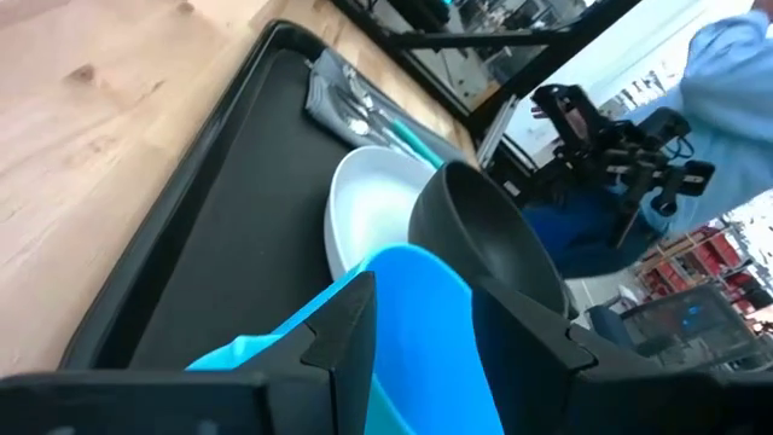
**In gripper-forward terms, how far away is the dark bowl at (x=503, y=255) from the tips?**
about 25.2 centimetres

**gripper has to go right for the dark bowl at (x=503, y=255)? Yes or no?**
yes

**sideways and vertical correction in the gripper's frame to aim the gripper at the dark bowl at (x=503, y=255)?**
10.0 centimetres right, 10.6 centimetres down

